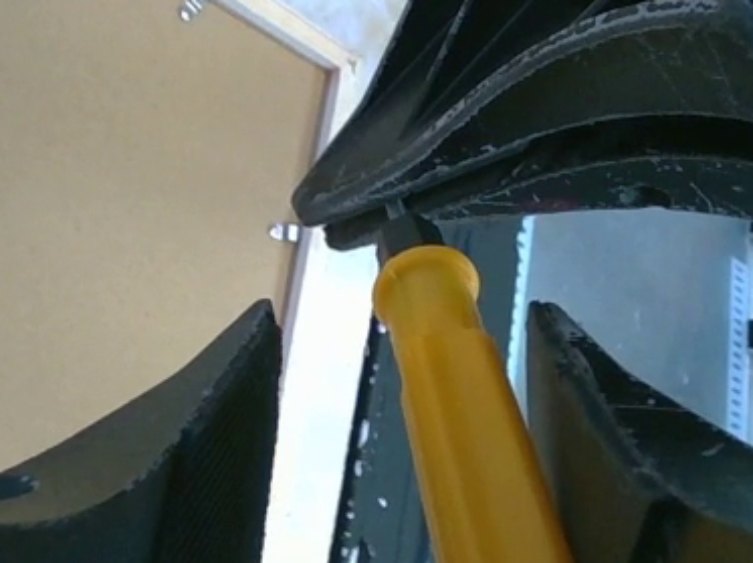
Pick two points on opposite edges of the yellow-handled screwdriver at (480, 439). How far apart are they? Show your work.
Actual size ≈ 1.6 cm
Opposite edges: (412, 455), (526, 429)
Size in the image = √((526 − 412)² + (455 − 429)²) = 117 px
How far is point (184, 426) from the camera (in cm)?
9.0
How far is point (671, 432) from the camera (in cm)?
8.9
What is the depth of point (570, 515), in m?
0.102
